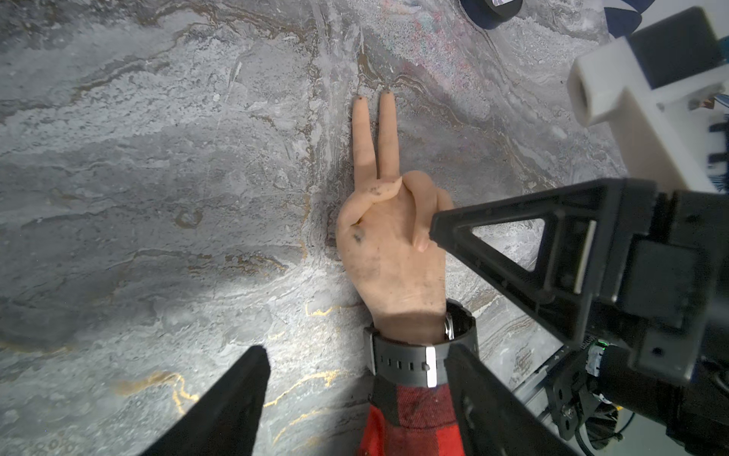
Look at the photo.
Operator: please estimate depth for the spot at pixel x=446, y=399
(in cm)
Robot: Estimated at 16.4 centimeters.
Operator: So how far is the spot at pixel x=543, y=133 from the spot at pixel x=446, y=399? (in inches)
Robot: 12.4 inches or so.
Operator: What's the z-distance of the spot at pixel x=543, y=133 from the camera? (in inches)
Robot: Its depth is about 12.7 inches.
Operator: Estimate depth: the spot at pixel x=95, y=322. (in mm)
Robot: Roughly 141 millimeters.
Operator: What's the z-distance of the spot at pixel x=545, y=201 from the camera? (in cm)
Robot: Approximately 12.3 centimeters.
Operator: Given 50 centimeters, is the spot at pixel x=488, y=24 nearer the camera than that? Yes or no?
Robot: Yes.
